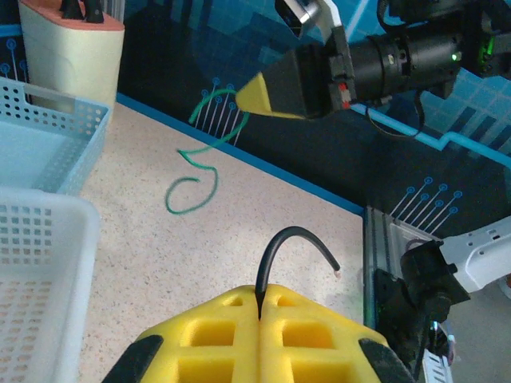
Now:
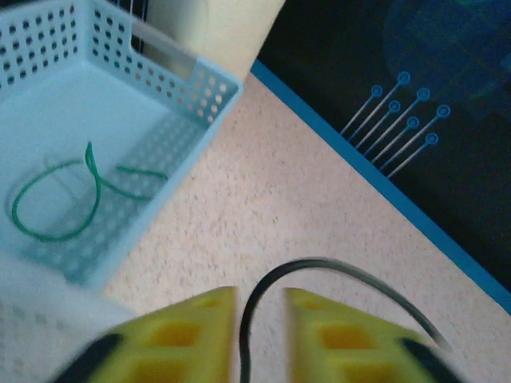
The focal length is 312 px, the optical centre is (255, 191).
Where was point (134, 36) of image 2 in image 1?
[27, 94]
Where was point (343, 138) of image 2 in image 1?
[198, 129]
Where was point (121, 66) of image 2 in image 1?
[22, 116]
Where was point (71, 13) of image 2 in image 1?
out of view
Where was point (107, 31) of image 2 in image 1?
[5, 95]
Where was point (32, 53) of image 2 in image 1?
out of view
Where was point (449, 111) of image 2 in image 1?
hidden
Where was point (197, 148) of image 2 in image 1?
[91, 142]
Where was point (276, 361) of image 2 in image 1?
[174, 243]
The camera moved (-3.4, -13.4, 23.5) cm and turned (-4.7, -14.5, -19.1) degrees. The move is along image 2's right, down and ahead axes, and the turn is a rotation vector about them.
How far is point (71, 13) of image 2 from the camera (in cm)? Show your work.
In image 1: out of view, so can't triangulate
Depth by eye ≈ 33.5 cm
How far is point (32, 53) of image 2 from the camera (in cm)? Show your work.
In image 1: out of view, so can't triangulate
Depth by eye ≈ 31.8 cm
